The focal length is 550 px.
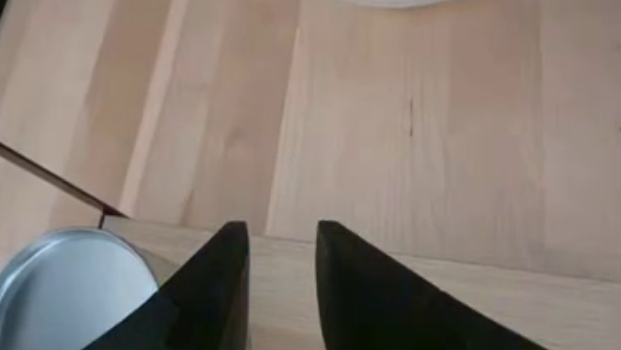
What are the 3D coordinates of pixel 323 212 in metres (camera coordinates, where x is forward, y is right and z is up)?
(0.308, 0.006, -0.021)

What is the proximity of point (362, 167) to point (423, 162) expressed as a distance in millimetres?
32

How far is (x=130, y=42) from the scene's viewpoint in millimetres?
370

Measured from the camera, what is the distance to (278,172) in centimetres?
32.0

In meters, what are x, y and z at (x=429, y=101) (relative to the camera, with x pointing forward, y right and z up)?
(0.321, 0.066, 0.042)

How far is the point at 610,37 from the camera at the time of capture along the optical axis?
318 mm

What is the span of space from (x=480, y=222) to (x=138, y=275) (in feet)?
0.623

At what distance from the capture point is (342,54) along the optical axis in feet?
1.115

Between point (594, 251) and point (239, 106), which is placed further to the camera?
point (239, 106)

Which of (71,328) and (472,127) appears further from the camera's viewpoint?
(472,127)

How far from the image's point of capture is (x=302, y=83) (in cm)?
33.7

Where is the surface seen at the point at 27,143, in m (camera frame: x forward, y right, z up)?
(0.354, -0.196, 0.021)

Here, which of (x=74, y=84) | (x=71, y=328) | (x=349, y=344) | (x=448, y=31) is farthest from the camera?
(x=74, y=84)

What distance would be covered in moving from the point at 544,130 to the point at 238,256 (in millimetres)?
258

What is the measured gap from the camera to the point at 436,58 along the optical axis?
32.9 cm

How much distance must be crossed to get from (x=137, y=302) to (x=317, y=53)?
8.73 inches

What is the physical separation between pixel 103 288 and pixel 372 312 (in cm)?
11.8

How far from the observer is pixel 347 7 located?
13.82 inches

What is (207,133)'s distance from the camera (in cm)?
33.5

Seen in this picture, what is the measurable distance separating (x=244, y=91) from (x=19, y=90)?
0.572 ft

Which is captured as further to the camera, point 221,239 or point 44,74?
point 44,74

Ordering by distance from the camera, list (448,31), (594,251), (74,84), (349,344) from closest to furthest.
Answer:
(349,344), (594,251), (448,31), (74,84)

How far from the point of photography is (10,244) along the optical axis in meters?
0.330
